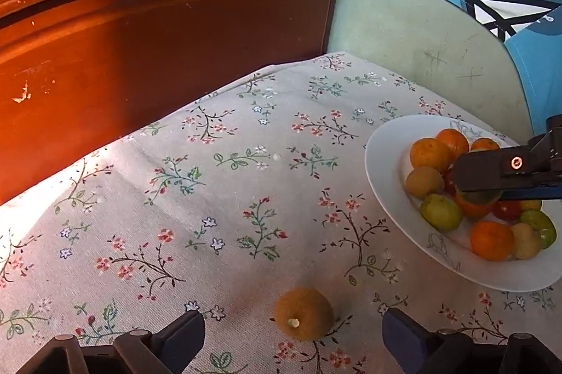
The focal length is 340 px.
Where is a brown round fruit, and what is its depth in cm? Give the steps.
Position in the image: (303, 313)
Endpoints: (284, 294), (325, 335)
Size in the image = sqrt((325 - 284)^2 + (335 - 294)^2) = 58 px
True size ≈ 2.9 cm
Distance = focal length * true size / size in the image = 340 * 2.9 / 58 = 17.0 cm
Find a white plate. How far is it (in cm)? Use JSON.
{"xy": [387, 147], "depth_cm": 27.6}
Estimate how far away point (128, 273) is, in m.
0.187
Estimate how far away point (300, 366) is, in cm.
16.7
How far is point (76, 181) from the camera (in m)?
0.227
